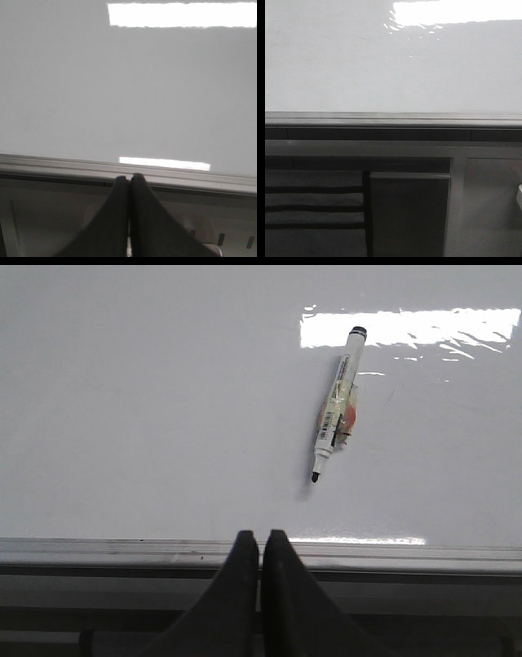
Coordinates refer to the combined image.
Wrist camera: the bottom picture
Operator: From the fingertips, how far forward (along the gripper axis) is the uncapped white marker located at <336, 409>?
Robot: About 0.210 m
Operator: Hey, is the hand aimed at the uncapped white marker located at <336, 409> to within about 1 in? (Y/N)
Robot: N
